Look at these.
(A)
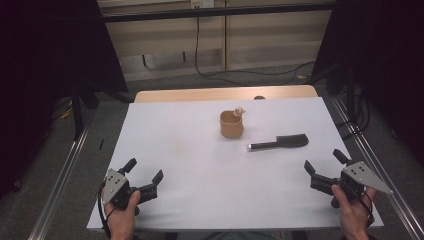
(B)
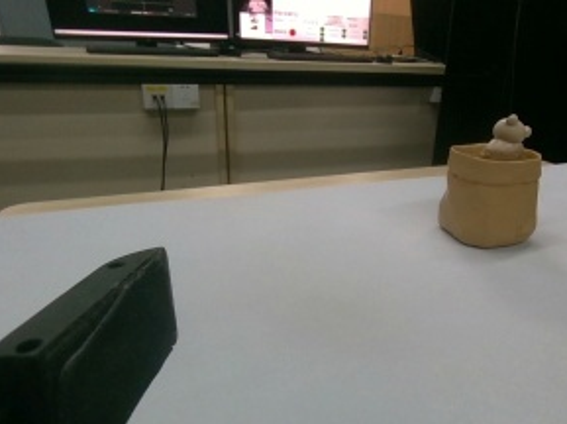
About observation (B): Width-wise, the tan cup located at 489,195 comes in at 7.5 centimetres.
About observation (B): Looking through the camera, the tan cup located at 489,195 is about 34.7 centimetres away.
